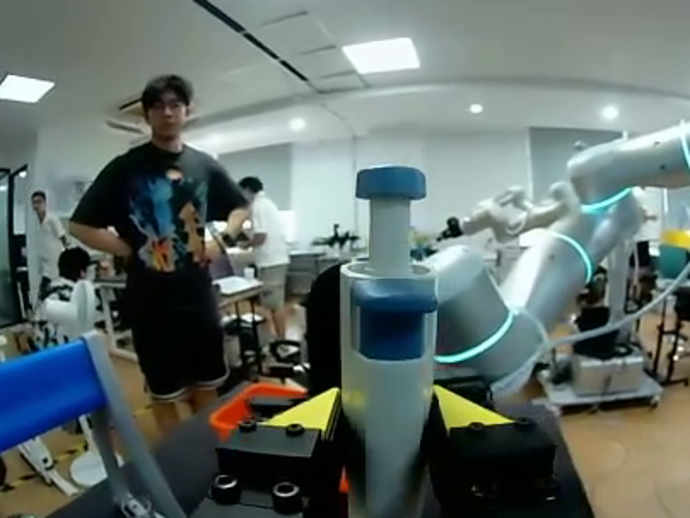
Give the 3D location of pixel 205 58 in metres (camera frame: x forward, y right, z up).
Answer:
(2.682, -1.270, 1.738)

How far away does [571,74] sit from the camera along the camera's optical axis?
2804 millimetres

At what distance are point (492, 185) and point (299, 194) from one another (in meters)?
2.948

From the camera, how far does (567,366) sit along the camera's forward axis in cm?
191.8

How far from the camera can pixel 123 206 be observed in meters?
0.935

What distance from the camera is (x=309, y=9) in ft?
6.867

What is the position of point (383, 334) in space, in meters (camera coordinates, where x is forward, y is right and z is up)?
(0.082, 0.009, -0.017)

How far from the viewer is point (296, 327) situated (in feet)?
12.736

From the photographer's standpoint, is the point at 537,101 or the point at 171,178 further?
the point at 537,101

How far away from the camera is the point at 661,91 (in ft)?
8.363

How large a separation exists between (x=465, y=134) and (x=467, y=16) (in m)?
2.858

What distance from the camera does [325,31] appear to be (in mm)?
2435

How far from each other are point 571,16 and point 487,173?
306.1cm

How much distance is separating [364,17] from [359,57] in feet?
2.032

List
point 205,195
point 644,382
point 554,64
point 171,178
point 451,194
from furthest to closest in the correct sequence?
point 451,194 > point 554,64 > point 644,382 > point 205,195 > point 171,178

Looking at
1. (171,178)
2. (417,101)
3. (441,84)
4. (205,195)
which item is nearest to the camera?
(171,178)

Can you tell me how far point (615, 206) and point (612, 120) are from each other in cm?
490.3

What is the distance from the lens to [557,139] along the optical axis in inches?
174.21

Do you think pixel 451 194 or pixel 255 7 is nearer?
pixel 255 7

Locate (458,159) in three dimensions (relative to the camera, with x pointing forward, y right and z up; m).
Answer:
(4.888, 1.611, 1.427)

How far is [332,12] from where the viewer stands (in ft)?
7.088

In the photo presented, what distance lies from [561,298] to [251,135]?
5391 mm

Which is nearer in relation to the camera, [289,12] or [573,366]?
[573,366]
